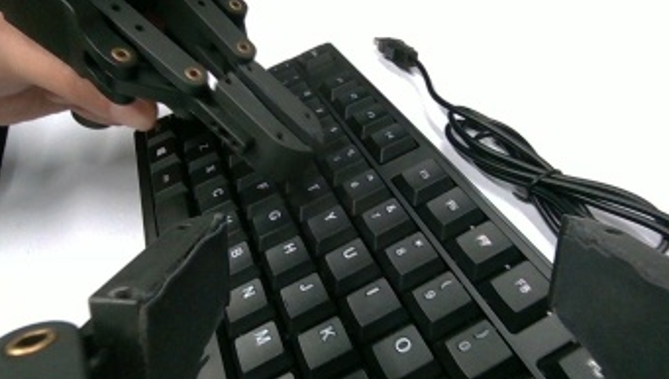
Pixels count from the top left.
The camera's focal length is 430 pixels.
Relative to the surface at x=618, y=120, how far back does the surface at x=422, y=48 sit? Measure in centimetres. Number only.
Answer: 8.0
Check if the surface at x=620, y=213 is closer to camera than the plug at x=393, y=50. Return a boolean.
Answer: True
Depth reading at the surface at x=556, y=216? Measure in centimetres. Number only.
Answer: 15.8
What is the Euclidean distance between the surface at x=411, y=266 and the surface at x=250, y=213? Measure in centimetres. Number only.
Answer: 7.2
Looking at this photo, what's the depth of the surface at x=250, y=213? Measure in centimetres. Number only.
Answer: 17.7
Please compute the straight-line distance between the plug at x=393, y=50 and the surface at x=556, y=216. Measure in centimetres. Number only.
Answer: 14.4
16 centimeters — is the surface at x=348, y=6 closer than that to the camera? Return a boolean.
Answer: False
